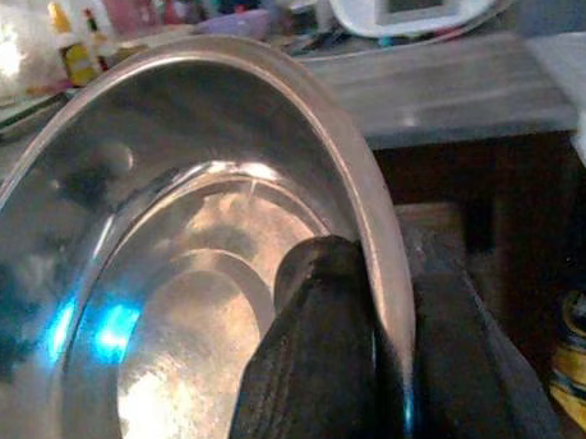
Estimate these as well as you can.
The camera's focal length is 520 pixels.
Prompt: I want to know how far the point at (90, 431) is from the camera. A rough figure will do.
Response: I'd estimate 6 inches.

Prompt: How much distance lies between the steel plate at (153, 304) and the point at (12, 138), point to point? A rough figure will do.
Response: Around 28 inches, point to point.

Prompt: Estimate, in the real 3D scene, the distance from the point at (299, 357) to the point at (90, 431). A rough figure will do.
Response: Roughly 5 inches.

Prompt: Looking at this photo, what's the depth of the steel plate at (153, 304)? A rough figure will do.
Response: Maybe 6 inches.

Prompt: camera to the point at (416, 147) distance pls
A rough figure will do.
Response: Its depth is about 18 inches.

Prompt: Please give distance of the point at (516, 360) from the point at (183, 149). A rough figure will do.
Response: Close to 5 inches.

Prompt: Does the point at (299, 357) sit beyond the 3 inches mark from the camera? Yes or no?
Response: no

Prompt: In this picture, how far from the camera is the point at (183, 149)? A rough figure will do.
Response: It's about 6 inches away.

